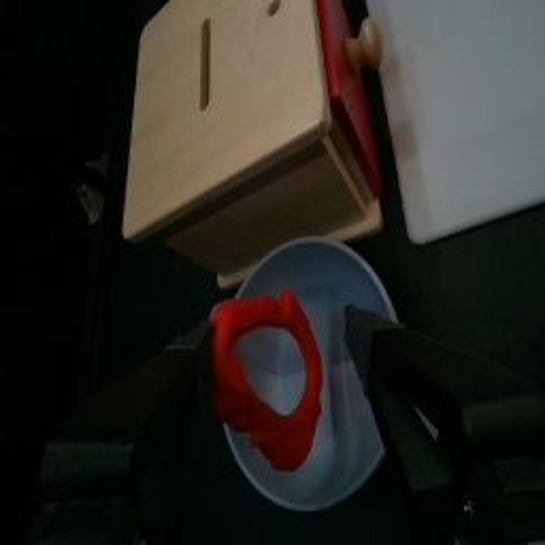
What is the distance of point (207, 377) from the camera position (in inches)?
5.24

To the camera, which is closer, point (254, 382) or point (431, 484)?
point (431, 484)

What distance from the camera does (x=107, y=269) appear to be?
1.308ft

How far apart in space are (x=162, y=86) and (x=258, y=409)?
17.9 cm

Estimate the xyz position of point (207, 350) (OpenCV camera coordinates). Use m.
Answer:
(-0.026, 0.023, 0.134)

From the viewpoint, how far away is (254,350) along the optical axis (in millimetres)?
239

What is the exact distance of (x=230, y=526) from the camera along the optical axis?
245 millimetres

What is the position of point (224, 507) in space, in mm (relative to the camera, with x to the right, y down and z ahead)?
(-36, 134, 251)

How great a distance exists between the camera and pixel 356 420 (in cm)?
20.7

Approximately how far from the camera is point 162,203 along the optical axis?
0.200 metres

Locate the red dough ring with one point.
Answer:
[267,384]

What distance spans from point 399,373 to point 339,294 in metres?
0.120

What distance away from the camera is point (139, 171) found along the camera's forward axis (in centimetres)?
22.1

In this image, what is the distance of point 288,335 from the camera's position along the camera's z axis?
0.813ft

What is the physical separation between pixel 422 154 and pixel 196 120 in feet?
0.491

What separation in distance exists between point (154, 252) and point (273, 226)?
0.187 meters

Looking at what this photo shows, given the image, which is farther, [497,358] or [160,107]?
[160,107]

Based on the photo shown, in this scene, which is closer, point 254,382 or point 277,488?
point 277,488
